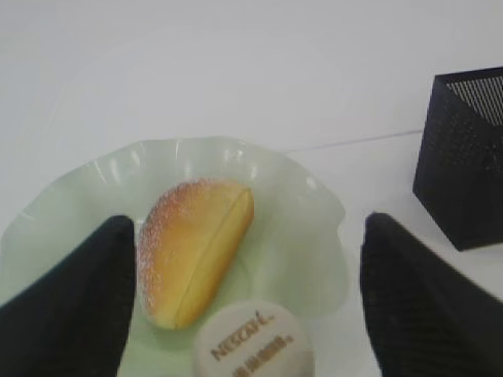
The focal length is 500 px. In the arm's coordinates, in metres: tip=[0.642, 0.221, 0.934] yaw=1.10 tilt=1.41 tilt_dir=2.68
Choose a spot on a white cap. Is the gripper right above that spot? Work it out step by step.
White cap: pixel (254, 342)
Going straight down, the gripper lands at: (248, 323)
Offset right in the picture ≈ 0.001 m
Offset up in the picture ≈ -0.005 m
Picture right, in the arm's axes = (cos(yaw), sin(yaw)) = (cos(1.10), sin(1.10)) = (0.454, 0.891)
Picture up, in the arm's axes = (-sin(yaw), cos(yaw)) = (-0.891, 0.454)
Move = offset right · picture right + offset up · picture up = 0.001 · (0.454, 0.891) + (-0.005) · (-0.891, 0.454) = (0.005, -0.001) m
Target = tip + move = (0.642, 0.221) + (0.005, -0.001) = (0.647, 0.220) m
Distance to move = √(0.005² + (-0.001)²) = 0.005 m
Lined up (within 0.02 m)? 0.005 < 0.02, so yes
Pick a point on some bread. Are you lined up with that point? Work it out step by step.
Bread: pixel (194, 227)
Going straight down, the gripper lands at: (248, 323)
Offset right in the picture ≈ -0.032 m
Offset up in the picture ≈ 0.147 m
Picture right, in the arm's axes = (cos(yaw), sin(yaw)) = (cos(1.10), sin(1.10)) = (0.454, 0.891)
Picture up, in the arm's axes = (-sin(yaw), cos(yaw)) = (-0.891, 0.454)
Move = offset right · picture right + offset up · picture up = -0.032 · (0.454, 0.891) + 0.147 · (-0.891, 0.454) = (-0.146, 0.038) m
Target = tip + move = (0.642, 0.221) + (-0.146, 0.038) = (0.496, 0.259) m
Distance to move = √((-0.146)² + 0.038²) = 0.151 m
Lined up (within 0.02 m)? 0.151 ≥ 0.02, so no
